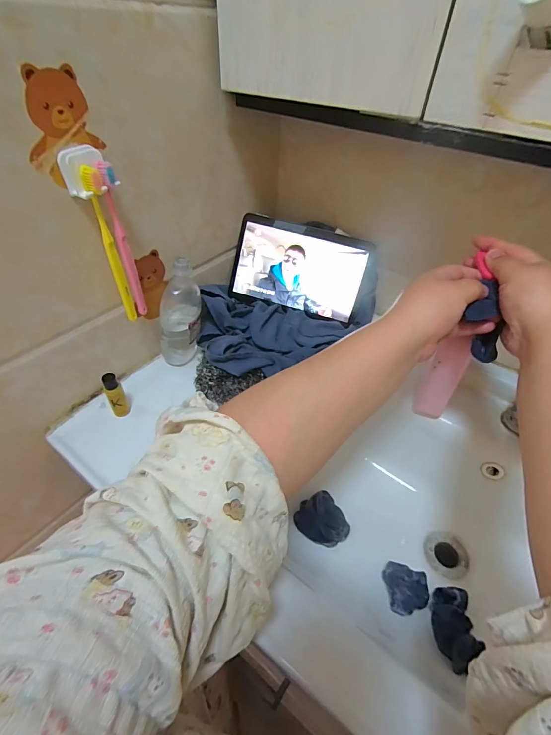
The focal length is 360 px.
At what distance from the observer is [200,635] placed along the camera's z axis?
0.23 meters

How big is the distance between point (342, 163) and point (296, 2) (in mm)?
207

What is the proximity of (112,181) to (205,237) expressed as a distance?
7.26 inches

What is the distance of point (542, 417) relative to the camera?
0.907ft

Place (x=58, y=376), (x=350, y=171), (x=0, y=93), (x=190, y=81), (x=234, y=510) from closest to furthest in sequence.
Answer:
(x=234, y=510) < (x=0, y=93) < (x=190, y=81) < (x=58, y=376) < (x=350, y=171)

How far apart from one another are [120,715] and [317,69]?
0.53 metres

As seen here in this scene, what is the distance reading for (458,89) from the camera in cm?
33.2

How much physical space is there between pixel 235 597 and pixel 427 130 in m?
0.45

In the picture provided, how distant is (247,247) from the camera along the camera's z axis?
0.61m

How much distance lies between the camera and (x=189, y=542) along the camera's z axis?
0.757ft

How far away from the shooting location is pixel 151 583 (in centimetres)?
19.9

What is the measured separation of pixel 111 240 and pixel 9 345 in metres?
0.16

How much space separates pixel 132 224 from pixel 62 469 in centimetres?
37.3

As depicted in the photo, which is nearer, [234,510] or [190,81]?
[234,510]

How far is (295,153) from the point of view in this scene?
1.877 feet

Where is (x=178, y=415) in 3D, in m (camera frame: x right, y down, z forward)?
(-0.079, 0.039, 0.294)

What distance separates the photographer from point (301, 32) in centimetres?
36.6

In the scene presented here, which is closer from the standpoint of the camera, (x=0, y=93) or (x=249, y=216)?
(x=0, y=93)

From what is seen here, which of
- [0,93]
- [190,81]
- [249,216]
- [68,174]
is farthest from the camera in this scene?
[249,216]

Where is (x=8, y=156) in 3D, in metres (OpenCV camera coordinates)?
(-0.239, -0.189, 0.323)

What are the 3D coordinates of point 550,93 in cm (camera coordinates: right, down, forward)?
(22.8, -22.7, 29.8)

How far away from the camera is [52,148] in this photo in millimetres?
344

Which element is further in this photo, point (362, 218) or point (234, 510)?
point (362, 218)
